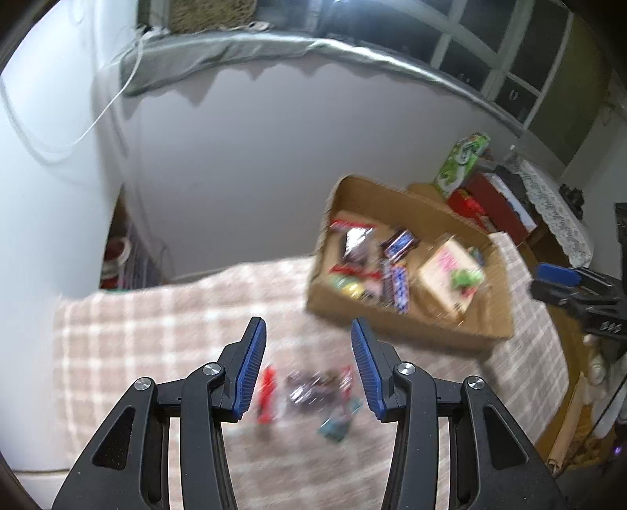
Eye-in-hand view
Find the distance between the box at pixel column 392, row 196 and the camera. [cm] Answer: It's about 29.9 cm away.
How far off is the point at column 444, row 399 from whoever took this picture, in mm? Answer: Close to 63 mm.
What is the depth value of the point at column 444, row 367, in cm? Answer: Roughly 23.4 cm.
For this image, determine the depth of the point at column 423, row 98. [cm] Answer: Depth: 53.4 cm.
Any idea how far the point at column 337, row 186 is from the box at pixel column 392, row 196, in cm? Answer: They're about 8.4 cm apart.
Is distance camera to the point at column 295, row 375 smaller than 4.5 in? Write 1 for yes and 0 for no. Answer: 0
